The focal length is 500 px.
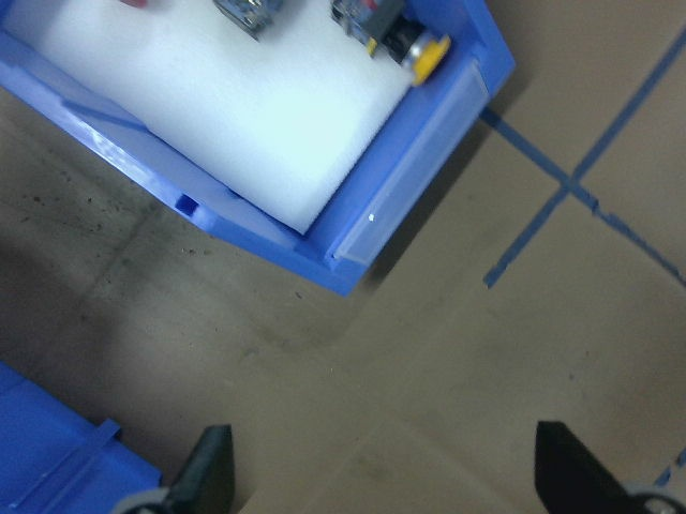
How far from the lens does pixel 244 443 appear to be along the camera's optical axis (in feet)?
1.391

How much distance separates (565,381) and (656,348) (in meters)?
0.083

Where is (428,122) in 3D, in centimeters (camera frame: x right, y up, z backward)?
(5.0, 8.3, -30.9)

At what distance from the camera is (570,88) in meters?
0.393

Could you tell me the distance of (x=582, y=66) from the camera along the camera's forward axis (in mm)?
392

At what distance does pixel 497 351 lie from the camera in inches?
16.50

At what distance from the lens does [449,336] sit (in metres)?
0.416

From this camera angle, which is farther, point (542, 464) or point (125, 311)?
point (125, 311)

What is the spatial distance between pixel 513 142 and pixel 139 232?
31.0 cm

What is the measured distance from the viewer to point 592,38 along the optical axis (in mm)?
389

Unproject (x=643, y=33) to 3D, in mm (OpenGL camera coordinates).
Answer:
(234, 176, -389)

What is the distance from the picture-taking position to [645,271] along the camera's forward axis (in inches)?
16.29

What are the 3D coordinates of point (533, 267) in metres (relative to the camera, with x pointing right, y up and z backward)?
(0.154, -0.009, -0.411)

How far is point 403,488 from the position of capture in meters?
0.432

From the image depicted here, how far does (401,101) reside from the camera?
0.370 metres

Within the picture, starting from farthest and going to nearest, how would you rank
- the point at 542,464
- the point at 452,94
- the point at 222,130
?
the point at 222,130
the point at 452,94
the point at 542,464

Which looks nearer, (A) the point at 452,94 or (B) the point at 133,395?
(A) the point at 452,94

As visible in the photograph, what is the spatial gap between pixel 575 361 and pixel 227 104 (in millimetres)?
352

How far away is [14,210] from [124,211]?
8.8 cm

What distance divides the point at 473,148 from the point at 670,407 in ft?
0.935

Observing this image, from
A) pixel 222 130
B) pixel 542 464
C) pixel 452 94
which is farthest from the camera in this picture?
pixel 222 130

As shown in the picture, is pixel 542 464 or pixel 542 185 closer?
pixel 542 464

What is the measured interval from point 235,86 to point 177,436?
0.957 ft
